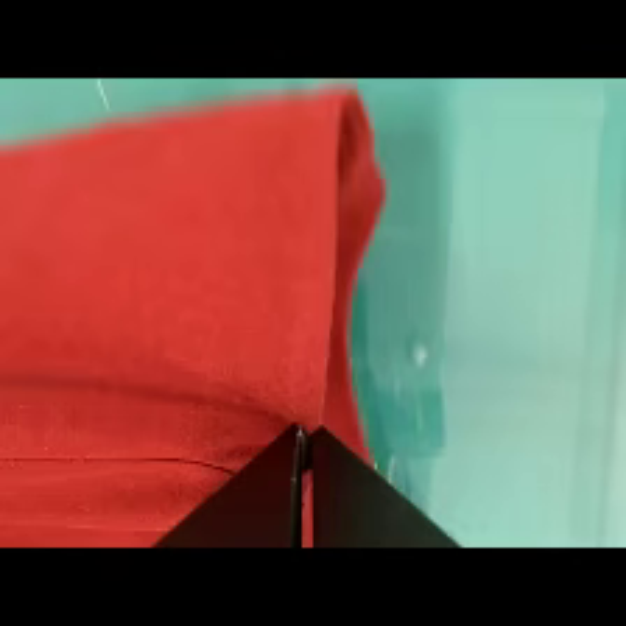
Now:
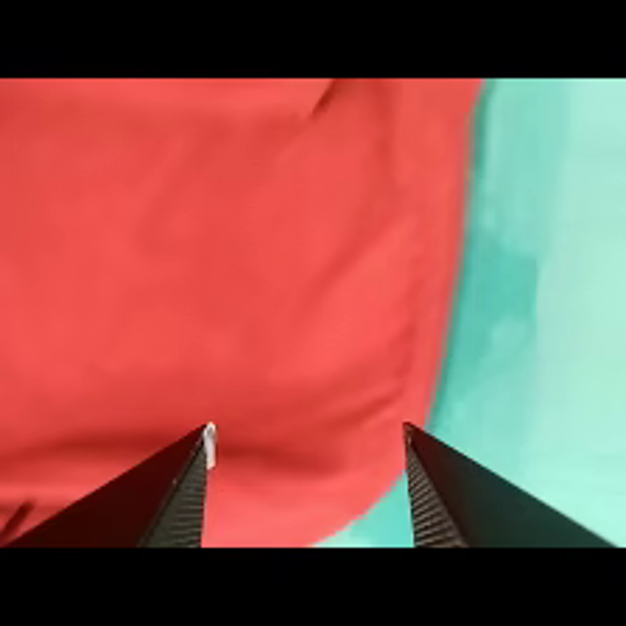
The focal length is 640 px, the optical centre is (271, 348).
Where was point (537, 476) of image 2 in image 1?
out of view
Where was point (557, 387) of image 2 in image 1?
out of view
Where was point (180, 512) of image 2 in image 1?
on the gripper
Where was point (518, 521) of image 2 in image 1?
on the gripper
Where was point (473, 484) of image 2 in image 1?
on the gripper
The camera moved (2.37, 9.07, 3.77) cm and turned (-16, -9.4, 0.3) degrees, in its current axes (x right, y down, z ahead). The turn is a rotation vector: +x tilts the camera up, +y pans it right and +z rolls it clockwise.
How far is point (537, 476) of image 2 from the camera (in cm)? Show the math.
In image 1: out of view, so can't triangulate
Depth by eye ≈ 25.8 cm
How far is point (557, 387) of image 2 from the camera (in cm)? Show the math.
In image 1: out of view, so can't triangulate
Depth by eye ≈ 24.6 cm
